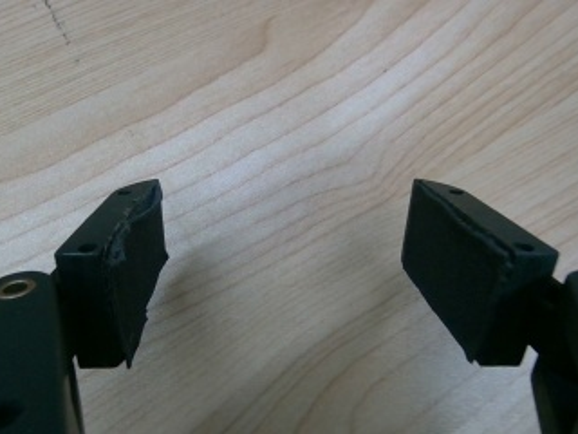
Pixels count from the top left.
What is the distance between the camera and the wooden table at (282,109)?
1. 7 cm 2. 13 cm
2
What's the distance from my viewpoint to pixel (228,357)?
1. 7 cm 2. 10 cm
2
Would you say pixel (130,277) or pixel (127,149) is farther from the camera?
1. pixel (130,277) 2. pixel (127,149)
2
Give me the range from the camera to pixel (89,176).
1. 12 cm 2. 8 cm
1
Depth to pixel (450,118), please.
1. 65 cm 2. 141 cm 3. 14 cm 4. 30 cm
3
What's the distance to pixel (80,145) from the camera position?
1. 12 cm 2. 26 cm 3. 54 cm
1
